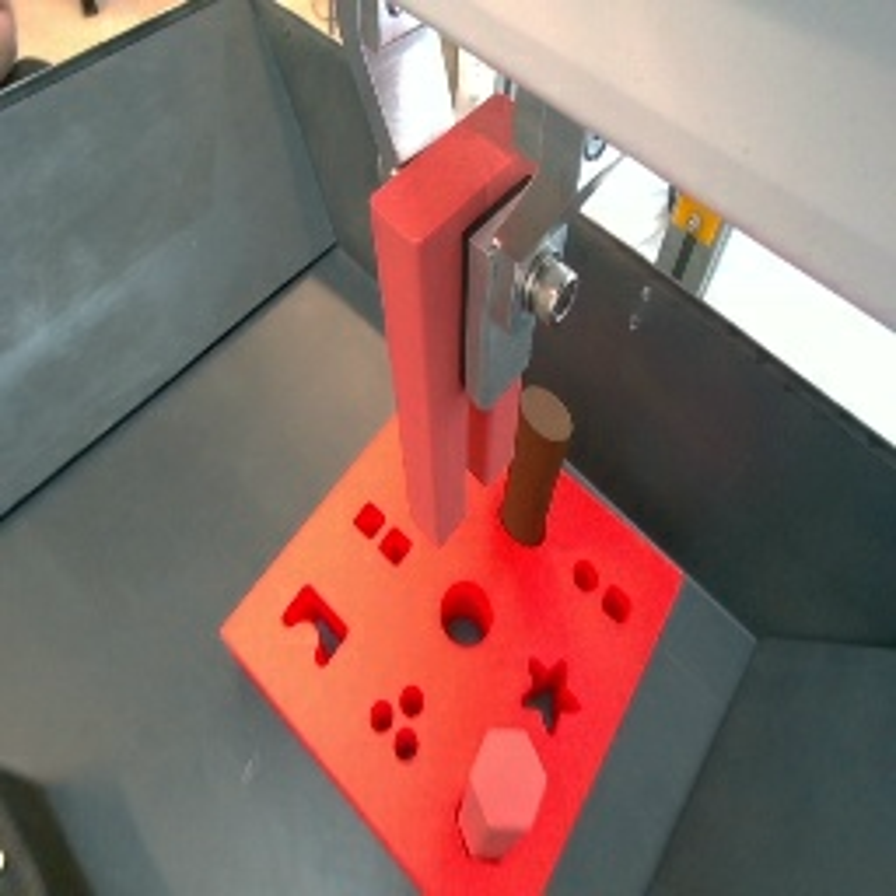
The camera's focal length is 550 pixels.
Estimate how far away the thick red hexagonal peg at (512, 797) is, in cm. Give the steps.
Physical size ≈ 3.2 cm
Edges: (466, 784), (540, 805)
Apparent size = √((540 − 466)² + (805 − 784)²) = 77 px
Distance = focal length × physical size ÷ apparent size = 550 × 3.2 ÷ 77 = 22.9 cm
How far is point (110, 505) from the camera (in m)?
0.455
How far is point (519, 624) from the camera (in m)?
0.369
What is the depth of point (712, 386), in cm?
38.0
